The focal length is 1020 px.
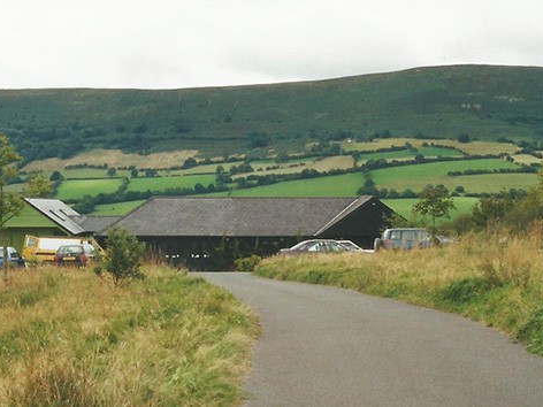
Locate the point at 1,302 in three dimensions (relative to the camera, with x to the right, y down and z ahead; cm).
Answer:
(-610, 225, 2293)

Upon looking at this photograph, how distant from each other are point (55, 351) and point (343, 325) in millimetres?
7906

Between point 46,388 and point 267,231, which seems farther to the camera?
point 267,231

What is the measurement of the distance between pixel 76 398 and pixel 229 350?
4.89 metres

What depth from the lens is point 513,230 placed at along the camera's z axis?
32891 mm

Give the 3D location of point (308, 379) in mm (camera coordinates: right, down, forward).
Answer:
(463, 2187, 12627)

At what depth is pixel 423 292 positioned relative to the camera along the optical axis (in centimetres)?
2382

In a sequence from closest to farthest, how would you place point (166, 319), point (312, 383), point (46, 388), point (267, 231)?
point (46, 388), point (312, 383), point (166, 319), point (267, 231)

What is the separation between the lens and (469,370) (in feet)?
43.2

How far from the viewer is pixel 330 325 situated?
61.7ft

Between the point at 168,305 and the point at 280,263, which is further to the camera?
the point at 280,263

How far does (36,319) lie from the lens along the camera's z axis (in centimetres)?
1846

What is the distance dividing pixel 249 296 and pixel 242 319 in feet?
30.7

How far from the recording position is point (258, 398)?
11.5m

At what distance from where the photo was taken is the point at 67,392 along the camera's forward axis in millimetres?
9741

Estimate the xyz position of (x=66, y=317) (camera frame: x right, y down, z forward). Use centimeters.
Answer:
(-370, 206, 1828)

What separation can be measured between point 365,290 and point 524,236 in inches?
189

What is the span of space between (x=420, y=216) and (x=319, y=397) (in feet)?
190

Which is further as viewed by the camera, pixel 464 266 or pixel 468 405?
pixel 464 266

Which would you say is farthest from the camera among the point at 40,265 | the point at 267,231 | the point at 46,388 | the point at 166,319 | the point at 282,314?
the point at 267,231

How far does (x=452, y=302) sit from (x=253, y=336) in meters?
5.90

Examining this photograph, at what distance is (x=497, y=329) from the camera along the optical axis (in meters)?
17.6

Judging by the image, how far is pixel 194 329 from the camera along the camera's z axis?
15.6 metres
